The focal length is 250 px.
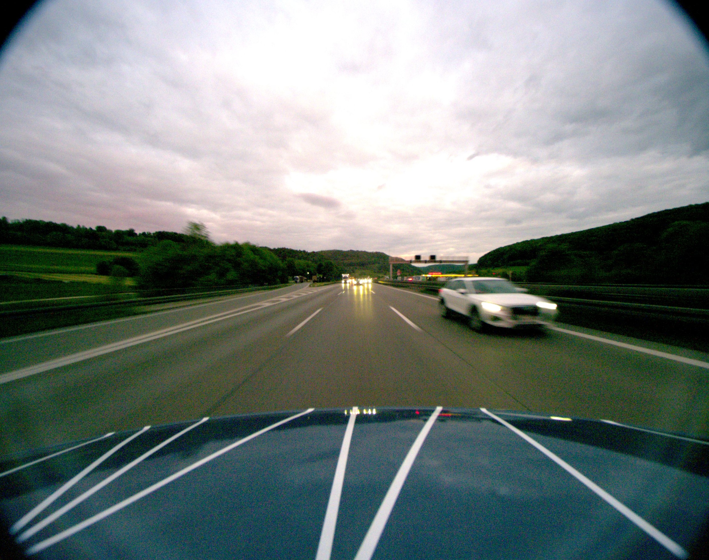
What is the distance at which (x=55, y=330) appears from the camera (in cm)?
929

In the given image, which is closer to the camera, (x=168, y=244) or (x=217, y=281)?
(x=217, y=281)

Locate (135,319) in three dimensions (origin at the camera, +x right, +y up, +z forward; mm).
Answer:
(-10766, -1779, 12156)

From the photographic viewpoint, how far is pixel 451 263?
62450 millimetres

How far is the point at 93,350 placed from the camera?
6516 mm

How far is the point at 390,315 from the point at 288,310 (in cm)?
650

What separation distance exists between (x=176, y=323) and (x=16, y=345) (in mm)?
3982

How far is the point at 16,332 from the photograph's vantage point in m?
8.67

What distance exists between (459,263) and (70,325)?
65385mm

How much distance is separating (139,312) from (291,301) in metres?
9.30

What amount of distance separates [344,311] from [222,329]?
5945 mm

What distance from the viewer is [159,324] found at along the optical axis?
10186mm

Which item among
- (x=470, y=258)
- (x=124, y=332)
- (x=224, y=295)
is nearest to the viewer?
(x=124, y=332)

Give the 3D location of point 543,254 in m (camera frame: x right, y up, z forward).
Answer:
(38.91, 5.88, 51.71)

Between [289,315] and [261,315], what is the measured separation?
1.61 metres

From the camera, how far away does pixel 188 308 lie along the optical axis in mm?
16597

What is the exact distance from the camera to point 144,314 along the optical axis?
13321 mm

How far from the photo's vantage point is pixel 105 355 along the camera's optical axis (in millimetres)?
6024

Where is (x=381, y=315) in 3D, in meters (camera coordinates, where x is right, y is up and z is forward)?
(1.08, -1.39, 10.68)

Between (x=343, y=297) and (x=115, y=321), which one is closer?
(x=115, y=321)

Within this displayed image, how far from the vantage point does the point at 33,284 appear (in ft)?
256

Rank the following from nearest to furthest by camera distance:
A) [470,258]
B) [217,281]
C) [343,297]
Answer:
[343,297]
[217,281]
[470,258]

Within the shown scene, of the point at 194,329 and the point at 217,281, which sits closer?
the point at 194,329
